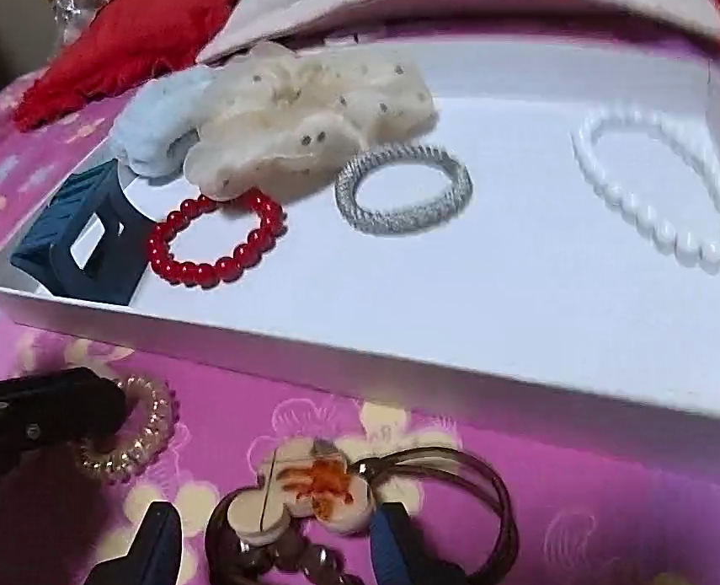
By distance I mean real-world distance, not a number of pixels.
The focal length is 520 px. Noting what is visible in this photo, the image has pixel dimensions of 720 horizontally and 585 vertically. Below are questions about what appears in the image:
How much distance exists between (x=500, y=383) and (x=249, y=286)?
11.2 centimetres

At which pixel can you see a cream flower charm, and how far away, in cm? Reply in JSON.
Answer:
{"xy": [306, 492], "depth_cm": 12.0}

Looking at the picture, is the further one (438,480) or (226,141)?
(226,141)

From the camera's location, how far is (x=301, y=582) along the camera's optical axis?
0.374 ft

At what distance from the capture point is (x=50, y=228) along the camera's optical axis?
181mm

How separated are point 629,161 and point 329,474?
0.188 m

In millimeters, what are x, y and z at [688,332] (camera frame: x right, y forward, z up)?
(106, 143, -7)

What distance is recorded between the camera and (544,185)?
0.668 feet

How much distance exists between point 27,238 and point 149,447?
4.22 inches

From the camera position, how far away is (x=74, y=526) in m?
0.136

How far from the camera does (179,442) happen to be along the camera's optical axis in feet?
0.501

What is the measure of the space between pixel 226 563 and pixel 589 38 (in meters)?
0.387

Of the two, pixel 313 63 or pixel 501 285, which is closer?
pixel 501 285

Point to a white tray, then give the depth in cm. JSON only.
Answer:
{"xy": [348, 362], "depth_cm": 13.1}

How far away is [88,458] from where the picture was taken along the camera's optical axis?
5.85 inches

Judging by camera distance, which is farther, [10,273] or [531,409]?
[10,273]

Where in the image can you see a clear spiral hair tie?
(146, 421)

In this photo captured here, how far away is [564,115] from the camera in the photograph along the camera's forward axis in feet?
0.802

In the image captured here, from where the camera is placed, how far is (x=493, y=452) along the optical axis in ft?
0.428

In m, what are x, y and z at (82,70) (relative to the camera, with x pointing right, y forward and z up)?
(-0.300, 0.499, 0.272)
